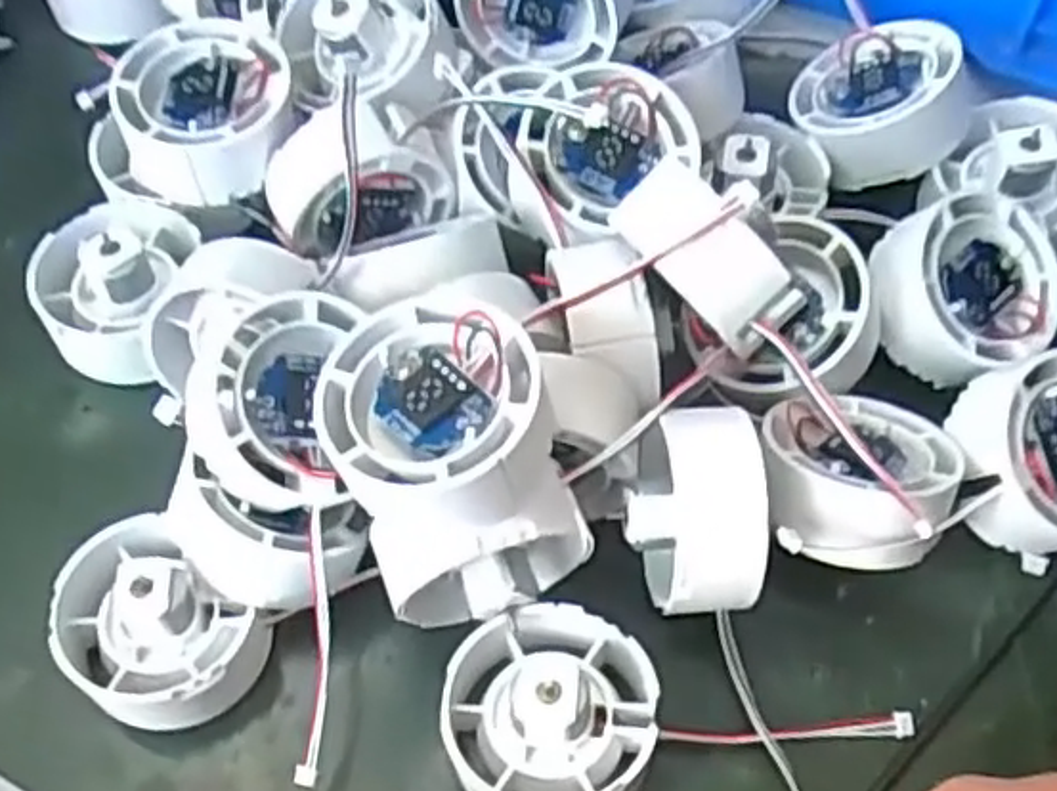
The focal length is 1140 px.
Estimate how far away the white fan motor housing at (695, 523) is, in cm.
30.1
